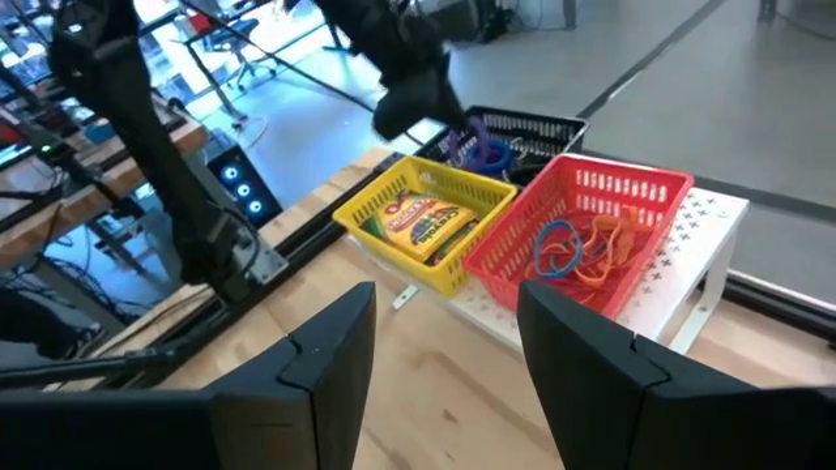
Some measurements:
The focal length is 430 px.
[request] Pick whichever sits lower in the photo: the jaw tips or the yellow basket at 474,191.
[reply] the jaw tips
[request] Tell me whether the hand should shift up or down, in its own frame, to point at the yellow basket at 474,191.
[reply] down
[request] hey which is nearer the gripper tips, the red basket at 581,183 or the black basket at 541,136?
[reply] red basket
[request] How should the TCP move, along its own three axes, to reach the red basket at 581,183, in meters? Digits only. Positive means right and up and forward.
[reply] (0.137, -0.036, 0.276)
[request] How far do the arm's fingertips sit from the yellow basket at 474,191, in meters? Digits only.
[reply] 0.308
